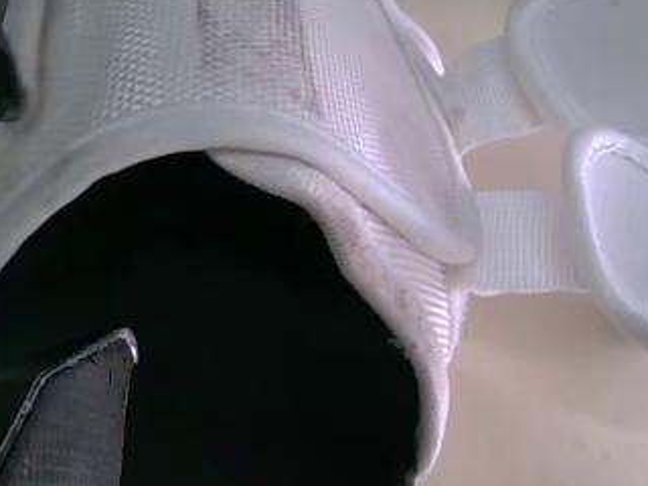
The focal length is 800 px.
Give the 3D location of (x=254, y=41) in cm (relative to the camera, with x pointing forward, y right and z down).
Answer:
(11.3, -1.0, -2.8)

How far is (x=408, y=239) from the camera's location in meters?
0.12

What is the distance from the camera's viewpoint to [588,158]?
13.8 centimetres

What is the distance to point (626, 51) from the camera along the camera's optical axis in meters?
0.16

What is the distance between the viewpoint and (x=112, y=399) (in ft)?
0.32

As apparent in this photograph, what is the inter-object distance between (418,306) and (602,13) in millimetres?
88

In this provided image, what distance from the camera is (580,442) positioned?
18.5cm

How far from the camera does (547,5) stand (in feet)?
0.55

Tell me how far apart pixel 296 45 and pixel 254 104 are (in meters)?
0.02

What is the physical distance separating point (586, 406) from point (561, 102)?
7.9 cm

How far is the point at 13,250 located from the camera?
10.6 cm

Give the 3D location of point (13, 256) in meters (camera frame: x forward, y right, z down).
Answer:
(0.117, -0.046, 0.002)

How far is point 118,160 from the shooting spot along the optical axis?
9.7 cm

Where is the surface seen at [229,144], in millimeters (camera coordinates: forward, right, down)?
(100, -12, -12)

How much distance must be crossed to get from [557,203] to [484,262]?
1.7cm

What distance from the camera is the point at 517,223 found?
13.9 centimetres
